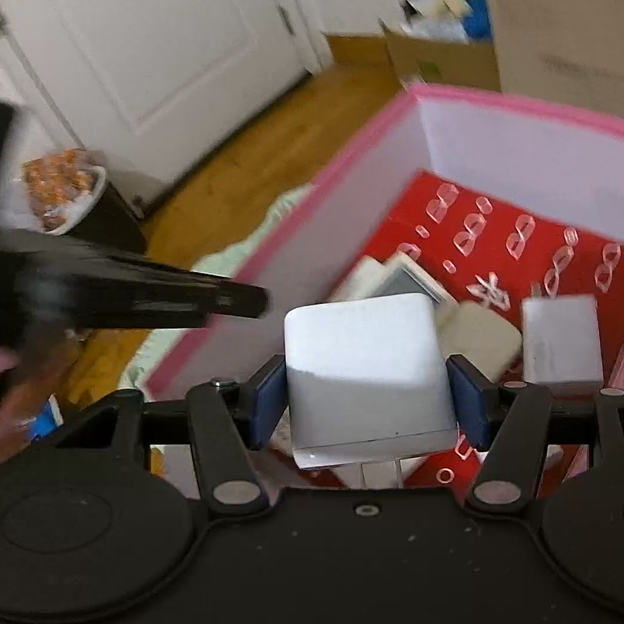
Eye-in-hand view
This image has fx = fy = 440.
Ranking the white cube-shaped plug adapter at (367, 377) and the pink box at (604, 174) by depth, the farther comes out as the pink box.
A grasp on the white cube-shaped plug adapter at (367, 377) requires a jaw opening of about 4.6 cm.
